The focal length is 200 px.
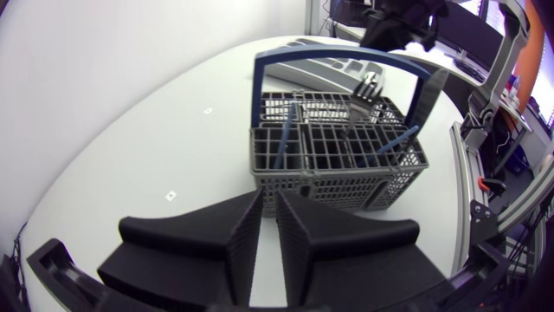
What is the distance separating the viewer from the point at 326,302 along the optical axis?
1.10 inches

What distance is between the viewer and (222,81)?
1.835 ft

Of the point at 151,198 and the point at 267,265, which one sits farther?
the point at 151,198

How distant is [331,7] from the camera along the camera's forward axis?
1182mm

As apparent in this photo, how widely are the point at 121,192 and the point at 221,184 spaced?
213mm

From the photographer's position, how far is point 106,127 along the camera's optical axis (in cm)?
45.0

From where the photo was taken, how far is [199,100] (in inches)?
19.48

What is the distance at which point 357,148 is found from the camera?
222 mm

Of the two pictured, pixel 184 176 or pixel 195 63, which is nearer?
pixel 184 176

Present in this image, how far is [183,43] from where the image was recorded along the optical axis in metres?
0.59

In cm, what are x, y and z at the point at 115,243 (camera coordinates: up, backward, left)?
(-17.5, -22.3, 26.2)

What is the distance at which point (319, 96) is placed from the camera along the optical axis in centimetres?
29.0

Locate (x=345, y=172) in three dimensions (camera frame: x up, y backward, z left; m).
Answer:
(-0.032, -0.194, -0.081)

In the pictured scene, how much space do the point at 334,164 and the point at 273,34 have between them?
41.53 inches

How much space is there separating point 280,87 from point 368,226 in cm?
50.7

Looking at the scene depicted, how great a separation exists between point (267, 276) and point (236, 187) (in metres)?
0.15

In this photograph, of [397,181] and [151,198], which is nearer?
[397,181]

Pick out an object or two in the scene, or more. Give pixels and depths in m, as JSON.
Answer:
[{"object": "basket", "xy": [337, 160], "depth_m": 0.212}]
